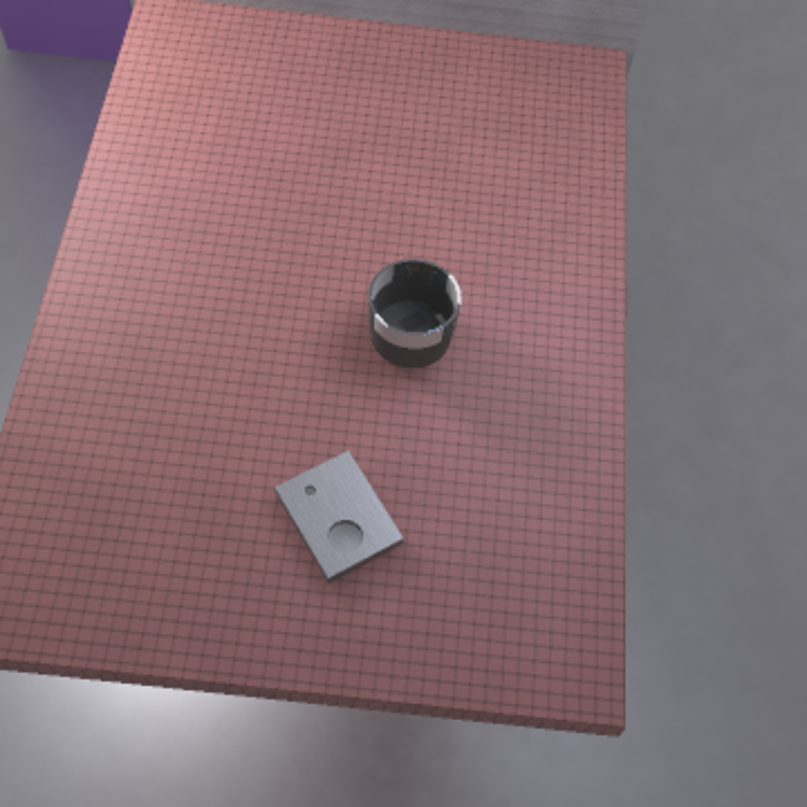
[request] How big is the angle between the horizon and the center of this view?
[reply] 60 deg
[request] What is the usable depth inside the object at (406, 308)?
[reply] 60 millimeters
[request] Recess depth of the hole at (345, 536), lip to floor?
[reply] 8 millimeters
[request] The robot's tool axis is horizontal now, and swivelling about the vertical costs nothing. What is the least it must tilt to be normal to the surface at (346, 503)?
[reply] 90 deg
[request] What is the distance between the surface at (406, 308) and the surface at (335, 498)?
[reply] 223 millimeters
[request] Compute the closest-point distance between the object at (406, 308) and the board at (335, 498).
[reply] 108 millimeters
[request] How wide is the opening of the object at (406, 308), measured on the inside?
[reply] 80 millimeters
